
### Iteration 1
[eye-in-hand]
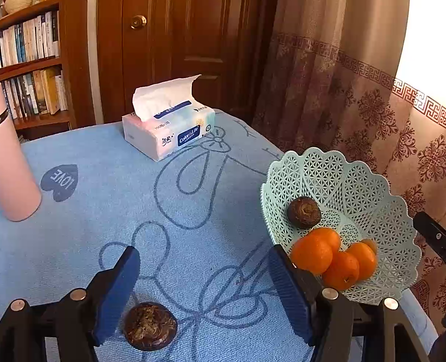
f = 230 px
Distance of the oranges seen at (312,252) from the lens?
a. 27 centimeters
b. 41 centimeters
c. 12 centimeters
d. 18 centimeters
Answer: d

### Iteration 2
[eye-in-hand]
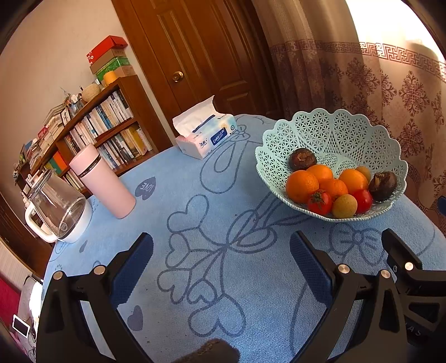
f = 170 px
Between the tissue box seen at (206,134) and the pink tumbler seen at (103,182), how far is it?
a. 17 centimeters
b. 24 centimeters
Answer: b
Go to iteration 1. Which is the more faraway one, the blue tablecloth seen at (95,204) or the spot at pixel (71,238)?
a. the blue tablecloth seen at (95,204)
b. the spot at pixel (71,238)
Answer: a
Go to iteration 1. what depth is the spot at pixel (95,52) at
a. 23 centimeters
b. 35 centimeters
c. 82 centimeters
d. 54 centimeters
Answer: c
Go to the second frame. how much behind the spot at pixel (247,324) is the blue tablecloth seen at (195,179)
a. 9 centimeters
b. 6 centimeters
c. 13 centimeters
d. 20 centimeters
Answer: d
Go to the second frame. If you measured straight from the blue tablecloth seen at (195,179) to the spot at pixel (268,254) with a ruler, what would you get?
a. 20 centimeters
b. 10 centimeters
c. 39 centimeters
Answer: a
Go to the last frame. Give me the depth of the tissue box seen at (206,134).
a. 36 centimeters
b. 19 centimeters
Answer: a
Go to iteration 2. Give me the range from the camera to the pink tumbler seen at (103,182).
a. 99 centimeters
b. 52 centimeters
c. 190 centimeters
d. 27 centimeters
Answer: d
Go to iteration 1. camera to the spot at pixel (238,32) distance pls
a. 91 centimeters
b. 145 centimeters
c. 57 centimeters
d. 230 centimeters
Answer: a
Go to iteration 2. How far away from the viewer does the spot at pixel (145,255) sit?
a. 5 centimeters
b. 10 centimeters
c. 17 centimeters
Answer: b
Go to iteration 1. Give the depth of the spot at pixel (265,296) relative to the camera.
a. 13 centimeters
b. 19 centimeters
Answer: b
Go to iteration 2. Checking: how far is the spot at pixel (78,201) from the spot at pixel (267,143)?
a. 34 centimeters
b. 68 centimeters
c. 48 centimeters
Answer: c
